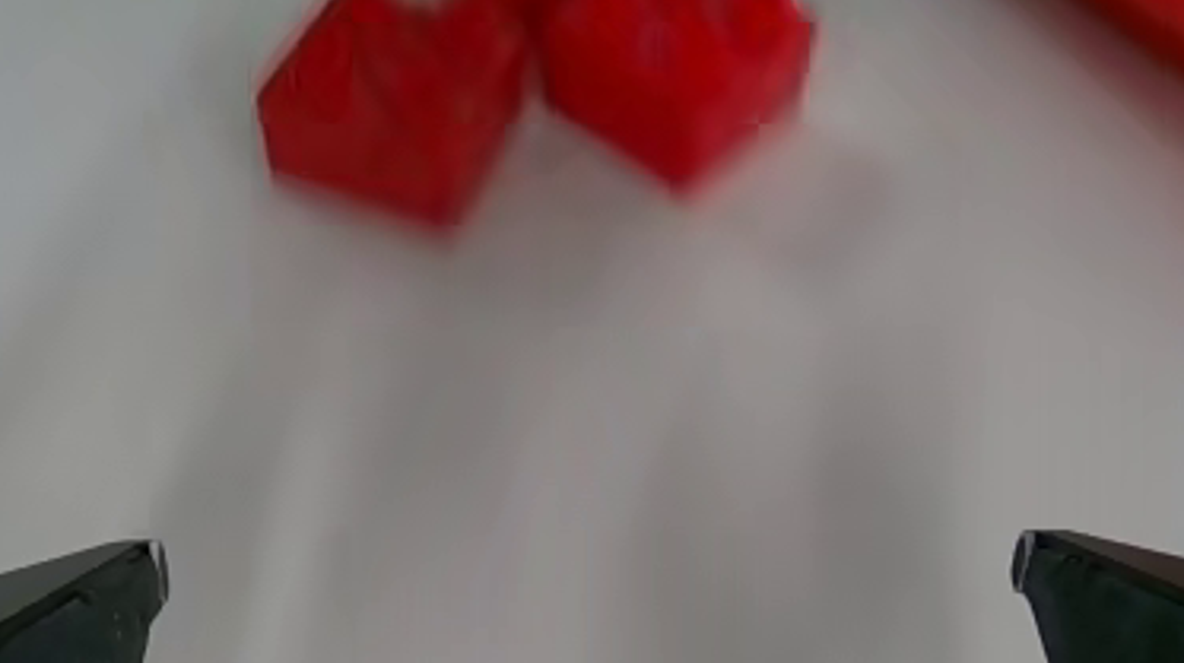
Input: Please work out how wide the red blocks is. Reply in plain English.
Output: It measures about 3.5 cm.
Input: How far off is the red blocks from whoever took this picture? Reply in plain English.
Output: The depth is 18.3 cm.
